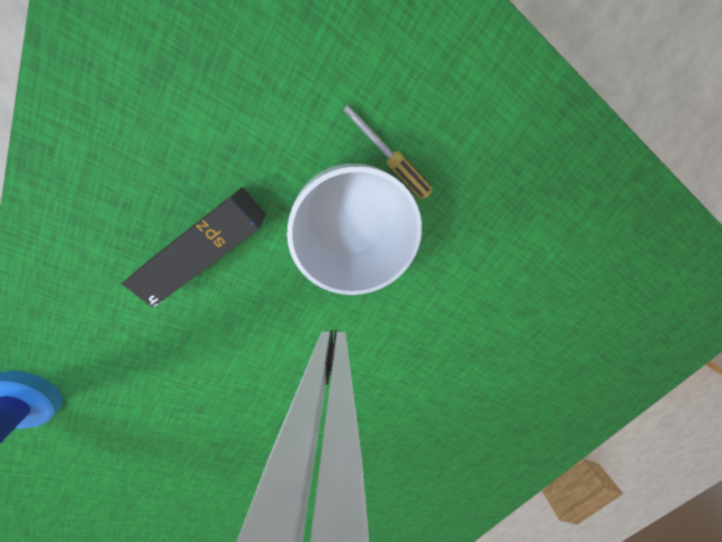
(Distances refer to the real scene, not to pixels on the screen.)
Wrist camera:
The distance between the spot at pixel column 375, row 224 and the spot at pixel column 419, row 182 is 7.0 cm.
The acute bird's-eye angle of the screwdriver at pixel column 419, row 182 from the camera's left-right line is 44°.
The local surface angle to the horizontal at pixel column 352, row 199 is 0°.
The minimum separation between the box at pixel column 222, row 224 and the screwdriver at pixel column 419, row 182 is 13.4 cm.
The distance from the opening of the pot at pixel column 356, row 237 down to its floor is 7.1 cm.
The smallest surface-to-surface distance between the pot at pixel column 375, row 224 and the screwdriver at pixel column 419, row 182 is 1.4 cm.
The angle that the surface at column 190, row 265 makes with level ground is 0°.
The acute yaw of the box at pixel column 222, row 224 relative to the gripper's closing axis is 35°.
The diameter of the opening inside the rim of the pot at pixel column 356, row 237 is 12.3 cm.
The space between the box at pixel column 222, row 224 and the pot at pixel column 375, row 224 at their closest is 3.0 cm.
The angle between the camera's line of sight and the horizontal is 62°.
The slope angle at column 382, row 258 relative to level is 78°.
